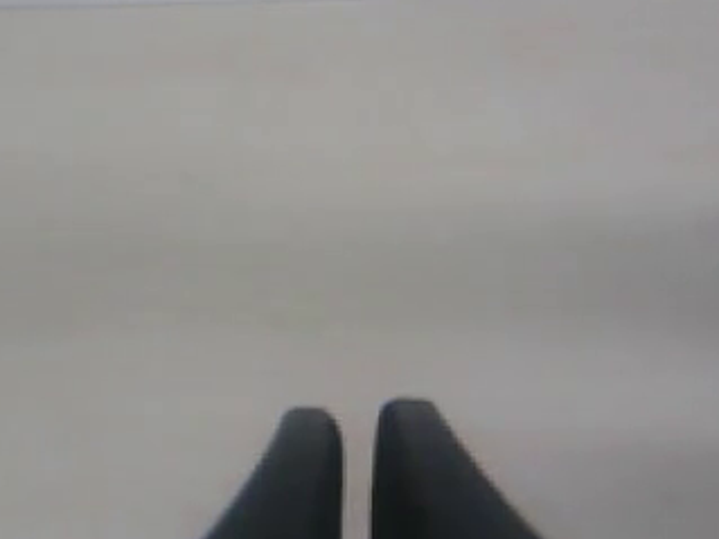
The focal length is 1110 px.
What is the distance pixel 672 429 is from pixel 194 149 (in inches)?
10.04

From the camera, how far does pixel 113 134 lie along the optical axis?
522mm

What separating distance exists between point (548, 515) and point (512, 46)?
12.63 inches

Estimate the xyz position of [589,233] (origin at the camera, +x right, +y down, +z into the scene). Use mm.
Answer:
(92, -15, 444)

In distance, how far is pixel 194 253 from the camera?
44.3cm

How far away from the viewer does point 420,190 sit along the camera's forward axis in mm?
474

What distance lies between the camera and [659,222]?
450mm

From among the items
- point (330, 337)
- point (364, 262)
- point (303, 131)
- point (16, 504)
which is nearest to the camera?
point (16, 504)

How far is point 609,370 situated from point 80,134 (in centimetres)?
27.8

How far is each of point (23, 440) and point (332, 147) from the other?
20.6 centimetres

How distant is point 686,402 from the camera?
0.367 m

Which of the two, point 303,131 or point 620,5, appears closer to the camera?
point 303,131

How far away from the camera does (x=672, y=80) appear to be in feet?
1.798

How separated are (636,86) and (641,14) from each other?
0.088 metres

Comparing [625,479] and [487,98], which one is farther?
[487,98]

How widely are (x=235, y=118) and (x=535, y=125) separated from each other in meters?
0.143

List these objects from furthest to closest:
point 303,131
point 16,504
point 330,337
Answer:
1. point 303,131
2. point 330,337
3. point 16,504

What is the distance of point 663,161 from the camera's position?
19.22 inches

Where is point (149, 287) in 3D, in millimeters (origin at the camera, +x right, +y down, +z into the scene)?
(-80, 7, 425)

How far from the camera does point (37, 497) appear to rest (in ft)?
1.122

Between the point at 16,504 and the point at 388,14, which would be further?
the point at 388,14

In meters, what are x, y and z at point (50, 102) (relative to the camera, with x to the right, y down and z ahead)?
(-0.153, -0.083, 0.549)

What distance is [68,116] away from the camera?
21.17 inches
